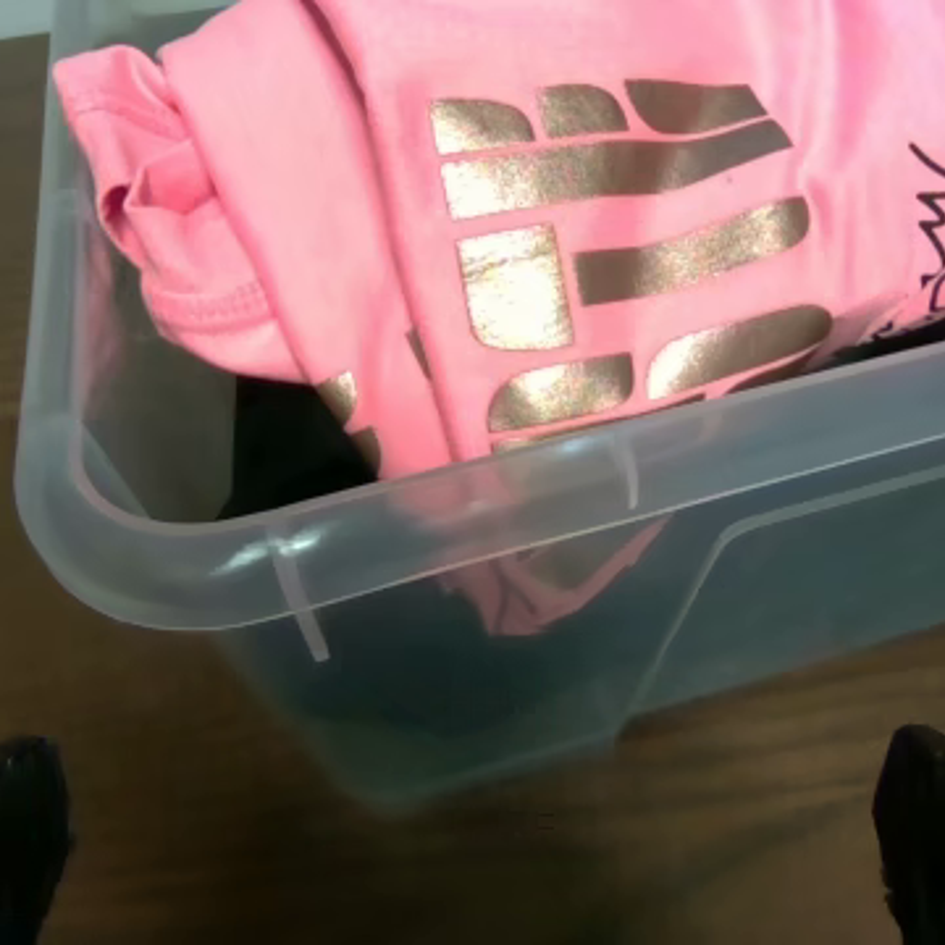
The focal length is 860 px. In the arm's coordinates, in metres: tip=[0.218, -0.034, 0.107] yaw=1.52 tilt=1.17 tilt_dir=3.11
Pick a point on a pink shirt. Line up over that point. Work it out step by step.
Pink shirt: pixel (657, 211)
Where the gripper would land: below the image
Error right in the image ~ 0.035 m
Error up in the image ~ 0.087 m
Image right, in the arm's axes = (cos(yaw), sin(yaw)) = (cos(1.52), sin(1.52)) = (0.051, 0.999)
Image up, in the arm's axes = (-sin(yaw), cos(yaw)) = (-0.999, 0.051)
Move = error right * image right + error up * image up = 0.035 * (0.051, 0.999) + 0.087 * (-0.999, 0.051) = (-0.085, 0.039) m
New position = tip + move = (0.218, -0.034) + (-0.085, 0.039) = (0.133, 0.005) m
Distance to move = sqrt((-0.085)**2 + 0.039**2) = 0.094 m
Lined up already (within 0.02 m)? 0.094 >= 0.02, so no
